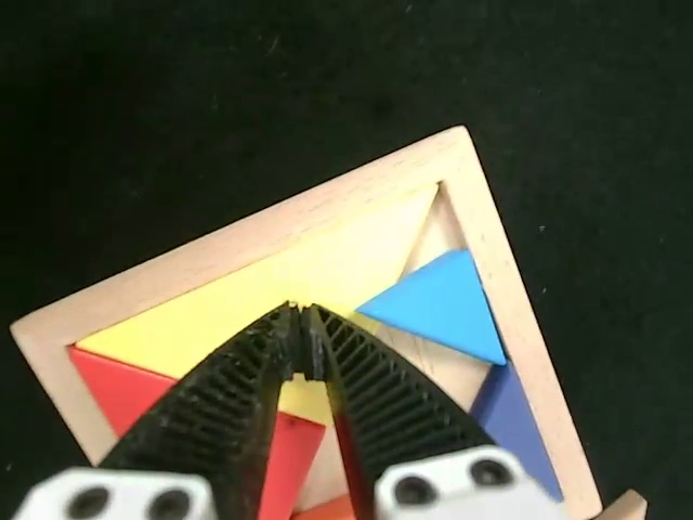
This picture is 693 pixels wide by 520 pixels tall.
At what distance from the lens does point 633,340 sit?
14.4cm

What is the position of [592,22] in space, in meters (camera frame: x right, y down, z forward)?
(0.064, -0.058, 0.124)

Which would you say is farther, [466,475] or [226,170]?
[226,170]

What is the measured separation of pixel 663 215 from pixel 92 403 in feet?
0.53

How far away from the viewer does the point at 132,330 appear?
0.12 meters

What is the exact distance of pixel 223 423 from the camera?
0.09 m

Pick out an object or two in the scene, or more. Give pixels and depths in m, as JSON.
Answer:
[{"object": "big yellow triangle", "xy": [325, 265], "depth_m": 0.125}, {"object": "light blue triangle", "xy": [439, 303], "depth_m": 0.127}]

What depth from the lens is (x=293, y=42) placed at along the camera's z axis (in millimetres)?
118

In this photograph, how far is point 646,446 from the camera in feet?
0.50

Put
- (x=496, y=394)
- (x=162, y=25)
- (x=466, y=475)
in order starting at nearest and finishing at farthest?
(x=466, y=475) → (x=162, y=25) → (x=496, y=394)

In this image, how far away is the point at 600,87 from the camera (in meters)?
0.13

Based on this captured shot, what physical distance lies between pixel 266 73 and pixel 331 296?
57 millimetres

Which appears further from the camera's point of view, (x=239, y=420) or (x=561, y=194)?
(x=561, y=194)

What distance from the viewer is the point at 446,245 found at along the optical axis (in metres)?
0.13

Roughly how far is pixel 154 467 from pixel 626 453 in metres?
0.14

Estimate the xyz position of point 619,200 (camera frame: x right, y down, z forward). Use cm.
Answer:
(7.6, -1.4, 13.5)

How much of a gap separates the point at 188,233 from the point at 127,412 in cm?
4.8

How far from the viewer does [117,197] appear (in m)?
0.12
